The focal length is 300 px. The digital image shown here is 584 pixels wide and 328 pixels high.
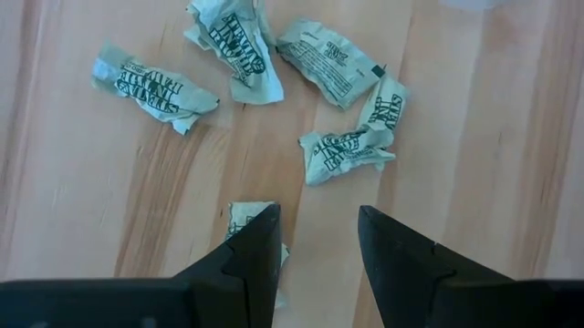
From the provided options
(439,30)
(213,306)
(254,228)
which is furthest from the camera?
(439,30)

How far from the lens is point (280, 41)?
0.483 feet

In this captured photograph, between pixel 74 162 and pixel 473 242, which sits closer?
pixel 74 162

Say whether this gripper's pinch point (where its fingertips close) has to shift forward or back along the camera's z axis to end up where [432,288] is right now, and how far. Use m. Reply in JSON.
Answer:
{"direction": "back", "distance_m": 0.050}

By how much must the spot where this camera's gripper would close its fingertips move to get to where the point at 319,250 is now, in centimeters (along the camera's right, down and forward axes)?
(0.4, 2.7, 5.4)

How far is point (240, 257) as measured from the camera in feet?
0.219

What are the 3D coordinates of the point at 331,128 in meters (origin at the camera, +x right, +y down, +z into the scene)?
(0.020, -0.021, 0.163)

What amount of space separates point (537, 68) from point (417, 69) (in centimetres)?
8.2

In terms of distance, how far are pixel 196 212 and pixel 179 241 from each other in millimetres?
17

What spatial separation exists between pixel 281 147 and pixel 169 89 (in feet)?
0.201

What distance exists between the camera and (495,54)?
17.7cm

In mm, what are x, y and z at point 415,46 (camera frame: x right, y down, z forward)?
(70, -70, 169)

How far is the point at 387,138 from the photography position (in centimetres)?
12.9

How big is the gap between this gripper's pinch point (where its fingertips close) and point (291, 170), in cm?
5.4

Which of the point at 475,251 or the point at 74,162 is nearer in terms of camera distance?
the point at 74,162

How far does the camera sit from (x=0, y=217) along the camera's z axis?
0.454ft

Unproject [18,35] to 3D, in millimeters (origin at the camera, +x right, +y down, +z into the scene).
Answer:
(-129, -61, 137)

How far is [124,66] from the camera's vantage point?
13.5 centimetres

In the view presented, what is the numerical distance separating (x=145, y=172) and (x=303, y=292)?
105 millimetres

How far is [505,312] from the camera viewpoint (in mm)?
42

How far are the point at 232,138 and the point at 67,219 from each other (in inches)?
3.49

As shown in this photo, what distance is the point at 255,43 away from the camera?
0.139 m

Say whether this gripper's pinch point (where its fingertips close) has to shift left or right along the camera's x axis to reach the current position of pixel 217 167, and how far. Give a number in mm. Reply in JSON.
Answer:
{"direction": "left", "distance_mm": 50}

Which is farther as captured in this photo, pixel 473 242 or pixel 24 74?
pixel 473 242

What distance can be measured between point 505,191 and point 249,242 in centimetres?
17.9

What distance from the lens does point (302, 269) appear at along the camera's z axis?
16.3 centimetres

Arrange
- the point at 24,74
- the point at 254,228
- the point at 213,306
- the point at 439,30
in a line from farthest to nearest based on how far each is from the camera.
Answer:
the point at 439,30 > the point at 24,74 > the point at 254,228 > the point at 213,306
